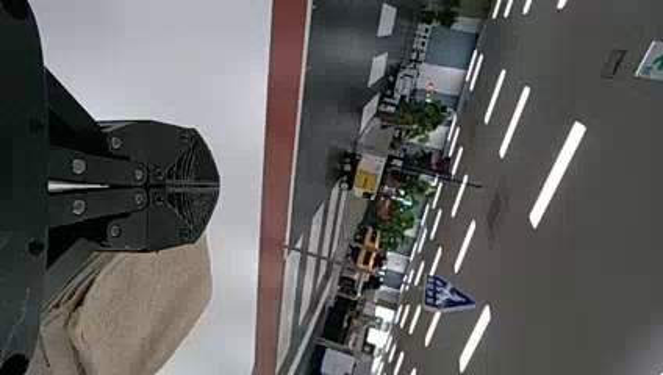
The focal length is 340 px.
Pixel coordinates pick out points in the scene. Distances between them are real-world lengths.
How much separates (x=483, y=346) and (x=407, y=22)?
28.325ft

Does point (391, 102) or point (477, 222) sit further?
point (391, 102)

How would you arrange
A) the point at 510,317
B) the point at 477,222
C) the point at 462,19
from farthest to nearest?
the point at 462,19, the point at 477,222, the point at 510,317

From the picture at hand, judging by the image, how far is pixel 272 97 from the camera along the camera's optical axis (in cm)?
266.1

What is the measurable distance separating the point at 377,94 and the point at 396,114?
1030mm

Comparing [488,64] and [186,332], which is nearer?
[186,332]

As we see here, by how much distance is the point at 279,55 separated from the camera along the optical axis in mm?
2582

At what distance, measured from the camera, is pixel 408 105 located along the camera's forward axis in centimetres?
917.0

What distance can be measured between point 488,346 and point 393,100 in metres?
6.446

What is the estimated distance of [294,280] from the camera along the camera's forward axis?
15.647ft

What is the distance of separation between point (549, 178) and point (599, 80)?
111.6cm

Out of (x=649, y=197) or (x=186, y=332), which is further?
(x=649, y=197)

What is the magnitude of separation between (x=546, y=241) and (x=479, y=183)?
383.6 cm

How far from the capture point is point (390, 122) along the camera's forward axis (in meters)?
8.718

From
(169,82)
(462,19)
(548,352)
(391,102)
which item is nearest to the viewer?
(169,82)

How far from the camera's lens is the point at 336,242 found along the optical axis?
7411 millimetres

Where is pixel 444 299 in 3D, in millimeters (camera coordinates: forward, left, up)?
(3218, -1079, -1081)

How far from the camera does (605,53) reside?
11.126 ft

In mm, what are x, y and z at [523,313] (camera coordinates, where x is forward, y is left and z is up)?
(3797, -2164, -1441)

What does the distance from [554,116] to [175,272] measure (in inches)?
198.18

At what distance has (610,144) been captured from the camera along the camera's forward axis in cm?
291.5

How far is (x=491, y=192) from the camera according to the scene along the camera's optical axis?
624.9cm

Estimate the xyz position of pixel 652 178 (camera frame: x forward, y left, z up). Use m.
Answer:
(2.330, -2.231, 0.050)
